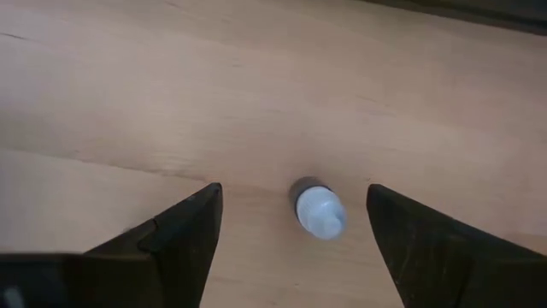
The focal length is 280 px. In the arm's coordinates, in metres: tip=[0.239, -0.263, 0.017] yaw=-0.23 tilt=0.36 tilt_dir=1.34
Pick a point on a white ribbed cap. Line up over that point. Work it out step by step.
White ribbed cap: at (320, 208)
Going straight down, the gripper lands at: (300, 200)
Error right in the picture ~ 0.006 m
Error up in the picture ~ -0.001 m
Picture right, in the arm's axes = (cos(yaw), sin(yaw)) = (cos(-0.23), sin(-0.23)) = (0.974, -0.228)
Picture up, in the arm's axes = (-sin(yaw), cos(yaw)) = (0.228, 0.974)
Move = error right * picture right + error up * picture up = 0.006 * (0.974, -0.228) + (-0.001) * (0.228, 0.974) = (0.006, -0.002) m
New position = tip + move = (0.239, -0.263) + (0.006, -0.002) = (0.245, -0.265) m
Distance to move = sqrt(0.006**2 + (-0.002)**2) = 0.006 m
Lined up before the move (within 0.02 m)? 0.006 < 0.02, so yes
